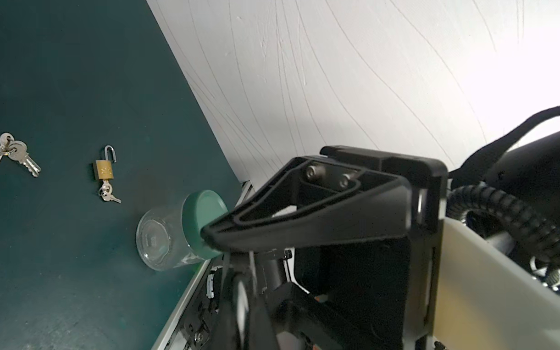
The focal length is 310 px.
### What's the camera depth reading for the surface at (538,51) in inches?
23.4 inches

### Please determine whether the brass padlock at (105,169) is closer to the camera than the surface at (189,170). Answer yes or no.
yes

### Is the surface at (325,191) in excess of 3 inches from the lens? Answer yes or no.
yes

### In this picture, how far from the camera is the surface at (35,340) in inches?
10.8 inches

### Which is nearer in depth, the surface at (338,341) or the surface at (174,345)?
the surface at (338,341)

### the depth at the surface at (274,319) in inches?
6.6 inches

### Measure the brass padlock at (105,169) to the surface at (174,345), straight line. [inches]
9.7 inches

